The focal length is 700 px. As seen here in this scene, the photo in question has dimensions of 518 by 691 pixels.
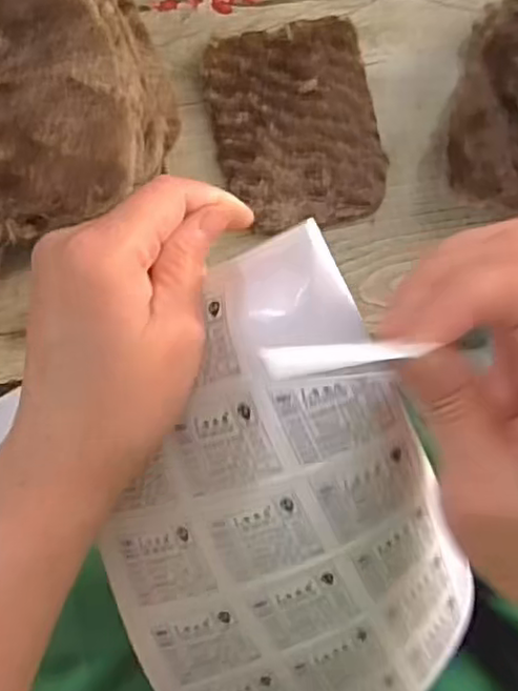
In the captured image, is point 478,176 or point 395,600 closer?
point 395,600

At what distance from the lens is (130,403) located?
0.235 metres

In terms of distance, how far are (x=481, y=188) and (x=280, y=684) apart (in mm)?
253

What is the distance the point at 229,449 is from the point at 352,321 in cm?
6.9

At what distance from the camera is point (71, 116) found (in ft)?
1.003

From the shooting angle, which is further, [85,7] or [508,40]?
[508,40]

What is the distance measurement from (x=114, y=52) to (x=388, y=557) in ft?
0.842

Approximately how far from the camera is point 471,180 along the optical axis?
358 millimetres

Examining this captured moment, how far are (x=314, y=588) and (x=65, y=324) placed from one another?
0.472 ft

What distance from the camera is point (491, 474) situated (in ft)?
0.680

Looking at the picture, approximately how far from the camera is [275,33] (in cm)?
40.0

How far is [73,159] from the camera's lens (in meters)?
0.302

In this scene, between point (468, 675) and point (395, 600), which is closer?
point (395, 600)

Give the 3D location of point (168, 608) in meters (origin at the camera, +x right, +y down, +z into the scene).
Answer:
(-0.036, 0.105, 0.293)

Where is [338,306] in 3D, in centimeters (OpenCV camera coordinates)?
(2.7, -1.4, 23.4)

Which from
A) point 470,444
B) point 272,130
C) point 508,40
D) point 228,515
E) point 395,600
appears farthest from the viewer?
point 272,130

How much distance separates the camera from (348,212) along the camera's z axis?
1.274 feet

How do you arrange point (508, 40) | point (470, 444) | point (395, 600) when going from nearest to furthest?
point (470, 444), point (395, 600), point (508, 40)

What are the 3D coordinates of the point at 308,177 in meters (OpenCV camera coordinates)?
(0.028, -0.096, 0.389)

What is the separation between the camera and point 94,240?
229 millimetres

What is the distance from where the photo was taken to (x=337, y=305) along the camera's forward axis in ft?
0.767

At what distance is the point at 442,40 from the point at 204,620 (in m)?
0.351

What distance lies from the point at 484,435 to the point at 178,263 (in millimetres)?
121
